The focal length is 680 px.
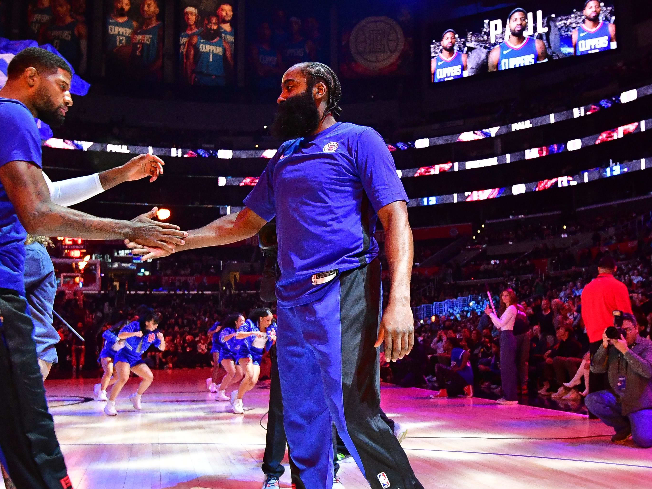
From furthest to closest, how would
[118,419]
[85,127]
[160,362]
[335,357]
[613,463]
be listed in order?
1. [85,127]
2. [160,362]
3. [118,419]
4. [613,463]
5. [335,357]

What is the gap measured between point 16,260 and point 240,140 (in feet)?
132

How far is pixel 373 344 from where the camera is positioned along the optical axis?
2489 millimetres

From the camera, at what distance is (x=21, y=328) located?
7.15 ft

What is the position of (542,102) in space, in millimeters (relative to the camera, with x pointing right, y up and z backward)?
(12195, 8010, -38207)

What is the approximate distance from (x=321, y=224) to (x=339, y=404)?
66 centimetres

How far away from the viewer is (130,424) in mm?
8819

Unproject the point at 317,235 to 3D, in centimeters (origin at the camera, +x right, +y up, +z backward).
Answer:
(-3, 3, -255)

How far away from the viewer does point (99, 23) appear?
120 feet

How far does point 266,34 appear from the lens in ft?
132

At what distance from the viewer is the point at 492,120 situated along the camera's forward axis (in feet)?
127

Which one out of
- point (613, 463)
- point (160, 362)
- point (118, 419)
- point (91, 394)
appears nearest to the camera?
point (613, 463)

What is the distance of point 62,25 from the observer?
35.2 metres

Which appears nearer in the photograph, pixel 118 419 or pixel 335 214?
pixel 335 214

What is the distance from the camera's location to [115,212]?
4035cm

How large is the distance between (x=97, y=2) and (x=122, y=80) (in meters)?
4.44

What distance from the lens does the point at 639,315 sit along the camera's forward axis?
1282cm

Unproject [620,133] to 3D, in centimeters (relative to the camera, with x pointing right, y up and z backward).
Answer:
(1525, 577, -3532)

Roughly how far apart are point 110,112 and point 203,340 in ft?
70.5

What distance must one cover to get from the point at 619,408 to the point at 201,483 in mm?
4268

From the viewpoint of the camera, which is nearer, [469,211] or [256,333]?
[256,333]

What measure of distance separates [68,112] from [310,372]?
136 feet

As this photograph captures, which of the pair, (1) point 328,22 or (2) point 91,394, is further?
(1) point 328,22
